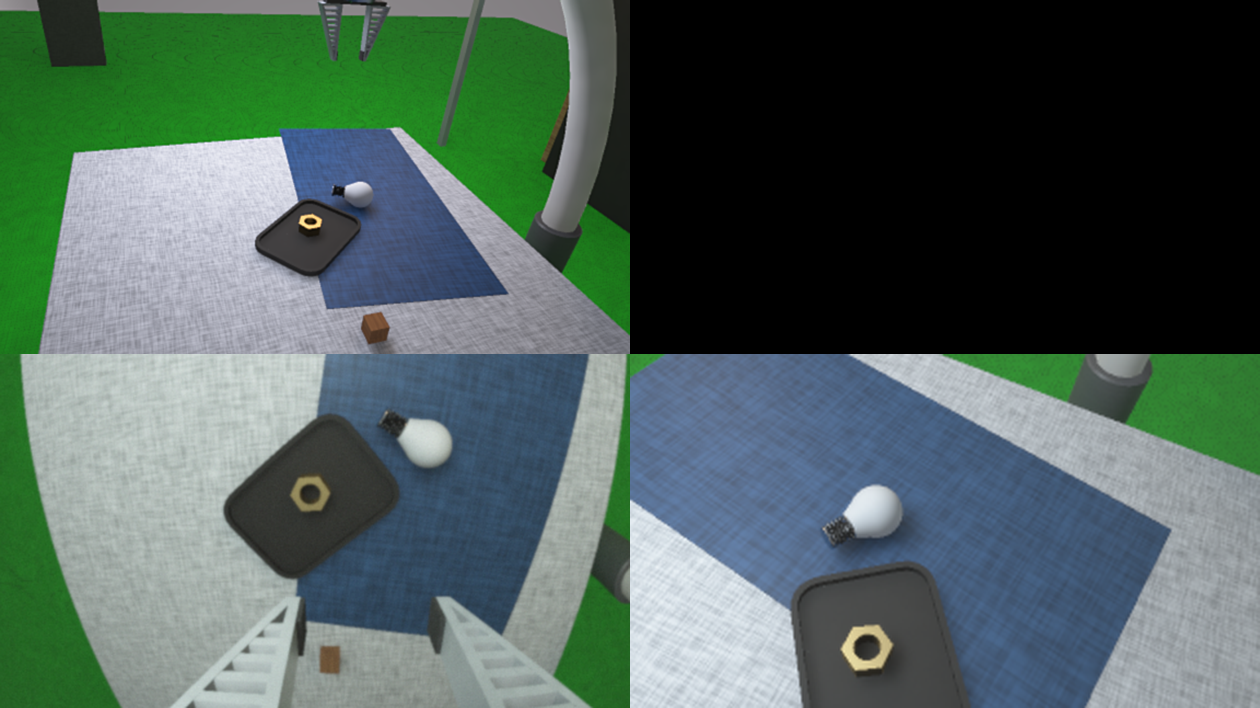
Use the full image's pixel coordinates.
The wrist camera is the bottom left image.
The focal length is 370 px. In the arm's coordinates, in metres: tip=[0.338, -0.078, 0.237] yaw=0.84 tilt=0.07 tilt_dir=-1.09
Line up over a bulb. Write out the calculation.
Bulb: at (419, 438)
Spot straight below the gripper: (355, 458)
Gap right in the picture ≈ 0.063 m
Gap up in the picture ≈ 0.031 m
Picture right, in the arm's axes = (cos(yaw), sin(yaw)) = (cos(0.84), sin(0.84)) = (0.667, 0.745)
Picture up, in the arm's axes = (-sin(yaw), cos(yaw)) = (-0.745, 0.667)
Move = gap right × picture right + gap up × picture up = 0.063 × (0.667, 0.745) + 0.031 × (-0.745, 0.667) = (0.019, 0.068) m
Goal = tip + move = (0.338, -0.078) + (0.019, 0.068) = (0.357, -0.010) m
Distance to move = √(0.019² + 0.068²) = 0.071 m
Already lined up (within 0.02 m)? 0.071 ≥ 0.02, so no
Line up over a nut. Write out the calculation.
Nut: at (307, 501)
Spot straight below the gripper: (355, 458)
Gap right in the picture ≈ -0.053 m
Gap up in the picture ≈ -0.049 m
Picture right, in the arm's axes = (cos(yaw), sin(yaw)) = (cos(0.84), sin(0.84)) = (0.667, 0.745)
Picture up, in the arm's axes = (-sin(yaw), cos(yaw)) = (-0.745, 0.667)
Move = gap right × picture right + gap up × picture up = -0.053 × (0.667, 0.745) + (-0.049) × (-0.745, 0.667) = (0.001, -0.072) m
Goal = tip + move = (0.338, -0.078) + (0.001, -0.072) = (0.339, -0.150) m
Distance to move = √(0.001² + (-0.072)²) = 0.072 m
Already lined up (within 0.02 m)? 0.072 ≥ 0.02, so no
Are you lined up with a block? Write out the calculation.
Block: at (329, 659)
Spot straight below the gripper: (355, 458)
Gap right in the picture ≈ -0.030 m
Gap up in the picture ≈ -0.270 m
Picture right, in the arm's axes = (cos(yaw), sin(yaw)) = (cos(0.84), sin(0.84)) = (0.667, 0.745)
Picture up, in the arm's axes = (-sin(yaw), cos(yaw)) = (-0.745, 0.667)
Move = gap right × picture right + gap up × picture up = -0.030 × (0.667, 0.745) + (-0.270) × (-0.745, 0.667) = (0.181, -0.202) m
Goal = tip + move = (0.338, -0.078) + (0.181, -0.202) = (0.519, -0.280) m
Distance to move = √(0.181² + (-0.202)²) = 0.271 m
Lined up (within 0.02 m)? 0.271 ≥ 0.02, so no
